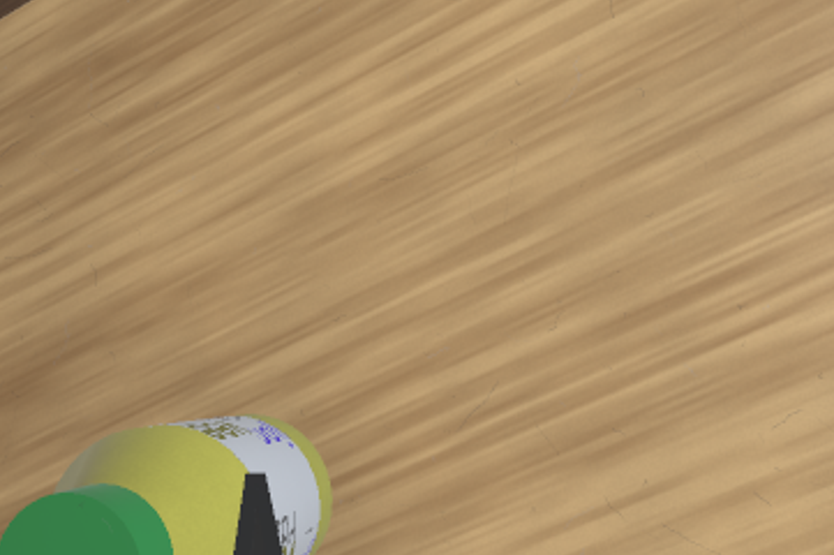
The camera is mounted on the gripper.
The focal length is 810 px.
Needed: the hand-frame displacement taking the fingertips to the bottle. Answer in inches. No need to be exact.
right by 1 inch / down by 1 inch / forward by 1 inch
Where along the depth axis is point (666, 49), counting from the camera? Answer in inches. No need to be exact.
around 9 inches
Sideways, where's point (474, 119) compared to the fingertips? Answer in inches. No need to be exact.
right by 4 inches
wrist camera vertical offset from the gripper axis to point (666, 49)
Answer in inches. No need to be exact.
up by 2 inches
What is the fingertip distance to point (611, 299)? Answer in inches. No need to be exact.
around 6 inches
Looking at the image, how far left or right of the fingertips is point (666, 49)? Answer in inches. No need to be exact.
right by 6 inches
